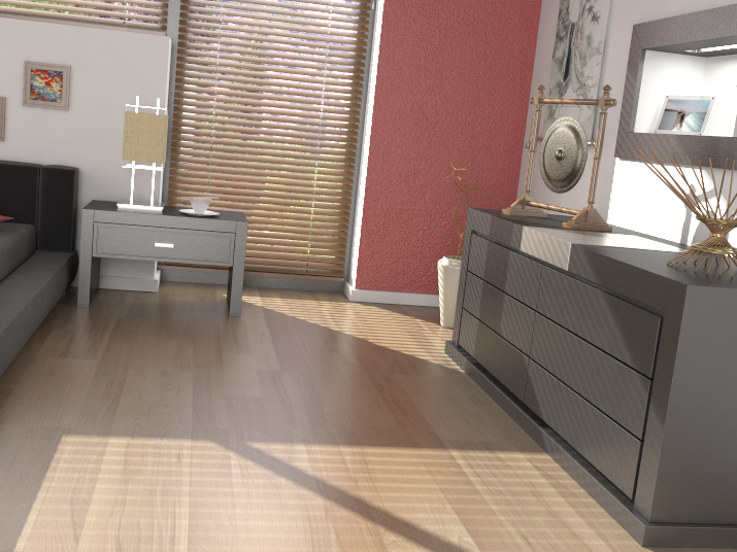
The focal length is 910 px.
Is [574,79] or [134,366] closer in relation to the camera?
[134,366]

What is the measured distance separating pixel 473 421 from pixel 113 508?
1.26m

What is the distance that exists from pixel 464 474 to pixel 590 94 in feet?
6.83

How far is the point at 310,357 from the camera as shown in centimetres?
346

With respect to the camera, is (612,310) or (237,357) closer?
(612,310)

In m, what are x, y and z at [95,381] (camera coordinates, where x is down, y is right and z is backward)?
(0.34, -0.87, -2.88)

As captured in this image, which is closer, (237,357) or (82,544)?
(82,544)

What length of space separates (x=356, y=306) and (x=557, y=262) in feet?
6.33

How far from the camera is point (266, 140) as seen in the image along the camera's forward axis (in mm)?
4632

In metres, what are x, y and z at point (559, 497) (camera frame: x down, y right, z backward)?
(0.56, 0.48, -2.33)

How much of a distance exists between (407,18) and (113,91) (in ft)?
4.77

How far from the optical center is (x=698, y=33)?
3.08 metres

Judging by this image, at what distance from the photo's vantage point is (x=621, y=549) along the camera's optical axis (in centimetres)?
206

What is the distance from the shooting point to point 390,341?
3.86 metres

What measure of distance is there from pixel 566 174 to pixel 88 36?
2.28 metres

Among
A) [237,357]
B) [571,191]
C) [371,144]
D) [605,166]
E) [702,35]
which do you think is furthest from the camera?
[371,144]

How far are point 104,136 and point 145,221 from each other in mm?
600

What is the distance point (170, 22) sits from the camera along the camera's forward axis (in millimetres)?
4486

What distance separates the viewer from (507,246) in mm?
3231

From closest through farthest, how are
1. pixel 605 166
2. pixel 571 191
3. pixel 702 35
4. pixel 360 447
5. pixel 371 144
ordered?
pixel 360 447 < pixel 702 35 < pixel 605 166 < pixel 571 191 < pixel 371 144

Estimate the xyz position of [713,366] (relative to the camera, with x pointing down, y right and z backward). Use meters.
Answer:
(0.20, 0.77, -2.06)

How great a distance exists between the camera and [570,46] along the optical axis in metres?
4.15

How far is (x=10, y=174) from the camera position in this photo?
4006 millimetres
